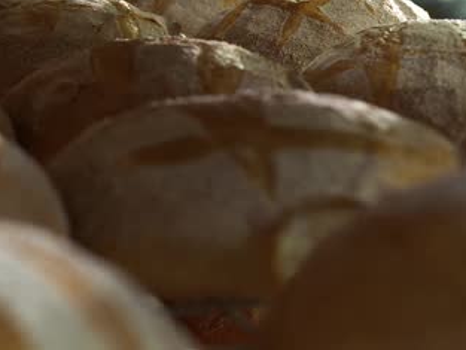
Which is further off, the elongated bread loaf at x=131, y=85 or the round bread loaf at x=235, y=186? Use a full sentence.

Measured from the camera, the farther of the elongated bread loaf at x=131, y=85 and the round bread loaf at x=235, y=186 is the elongated bread loaf.

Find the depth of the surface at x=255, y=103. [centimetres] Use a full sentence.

From the viewpoint of this photo, the surface at x=255, y=103 is 107.6 cm away.

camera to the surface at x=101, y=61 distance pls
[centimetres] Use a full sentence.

From where the picture was taken, the surface at x=101, y=61 is about 125.3 cm away.

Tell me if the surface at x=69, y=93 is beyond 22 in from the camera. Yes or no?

yes

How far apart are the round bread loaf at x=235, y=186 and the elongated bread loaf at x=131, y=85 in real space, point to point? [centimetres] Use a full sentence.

The round bread loaf at x=235, y=186 and the elongated bread loaf at x=131, y=85 are 21.6 cm apart.

